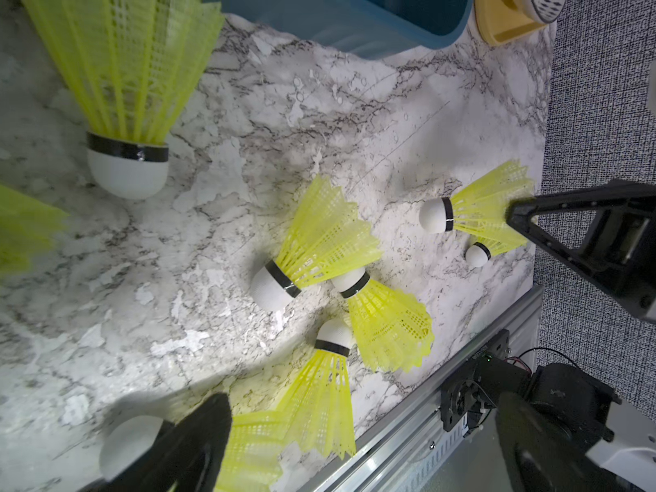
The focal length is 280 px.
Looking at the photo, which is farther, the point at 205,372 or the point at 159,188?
the point at 205,372

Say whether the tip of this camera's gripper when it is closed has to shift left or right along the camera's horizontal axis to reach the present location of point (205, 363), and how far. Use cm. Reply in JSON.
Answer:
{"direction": "left", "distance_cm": 8.1}

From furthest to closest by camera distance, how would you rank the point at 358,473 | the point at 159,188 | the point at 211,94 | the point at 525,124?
the point at 525,124 > the point at 358,473 > the point at 211,94 > the point at 159,188

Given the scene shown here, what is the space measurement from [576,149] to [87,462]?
731 millimetres

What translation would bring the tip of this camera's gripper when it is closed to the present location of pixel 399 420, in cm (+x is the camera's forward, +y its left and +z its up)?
(19.3, -6.8, -12.5)

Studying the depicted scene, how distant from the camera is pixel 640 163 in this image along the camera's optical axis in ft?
1.358

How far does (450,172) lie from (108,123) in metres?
0.282

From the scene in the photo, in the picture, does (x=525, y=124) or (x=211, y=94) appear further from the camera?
(x=525, y=124)

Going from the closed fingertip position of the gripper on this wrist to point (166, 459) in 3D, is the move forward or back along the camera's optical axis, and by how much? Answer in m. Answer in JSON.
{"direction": "back", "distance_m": 0.024}

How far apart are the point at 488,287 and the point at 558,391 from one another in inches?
5.73

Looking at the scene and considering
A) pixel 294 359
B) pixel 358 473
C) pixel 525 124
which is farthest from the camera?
pixel 525 124

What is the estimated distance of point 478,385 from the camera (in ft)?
1.173

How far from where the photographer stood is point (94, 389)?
141 millimetres

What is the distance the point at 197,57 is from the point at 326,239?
9.1cm

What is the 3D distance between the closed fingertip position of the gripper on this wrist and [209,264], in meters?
0.111

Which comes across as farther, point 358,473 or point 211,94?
point 358,473

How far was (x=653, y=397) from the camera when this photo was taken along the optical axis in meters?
0.446

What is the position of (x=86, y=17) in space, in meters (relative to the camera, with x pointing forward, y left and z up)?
(0.095, 0.073, 0.066)

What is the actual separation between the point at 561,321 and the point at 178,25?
2.458 ft

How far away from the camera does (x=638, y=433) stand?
238mm

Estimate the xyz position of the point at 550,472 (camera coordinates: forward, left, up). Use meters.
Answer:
(0.061, -0.055, -0.052)

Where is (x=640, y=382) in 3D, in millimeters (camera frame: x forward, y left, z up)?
(457, -600, -245)

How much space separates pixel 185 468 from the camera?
7.7 centimetres

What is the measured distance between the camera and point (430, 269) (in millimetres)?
291

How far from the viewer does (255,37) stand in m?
0.161

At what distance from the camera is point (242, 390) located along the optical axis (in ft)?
0.601

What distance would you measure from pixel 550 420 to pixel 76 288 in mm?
417
